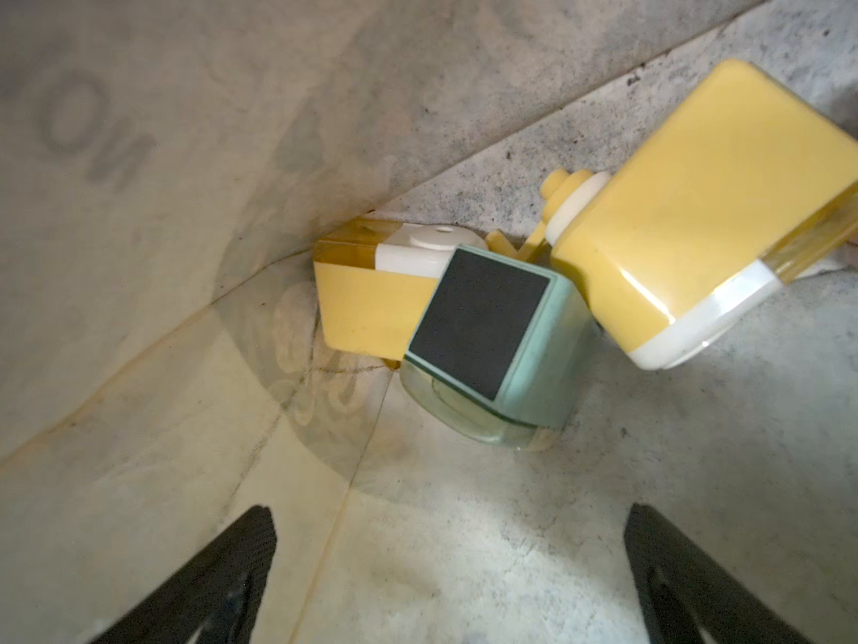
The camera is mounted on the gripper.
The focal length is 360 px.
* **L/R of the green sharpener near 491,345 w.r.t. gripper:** right
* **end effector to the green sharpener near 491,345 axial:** 5cm
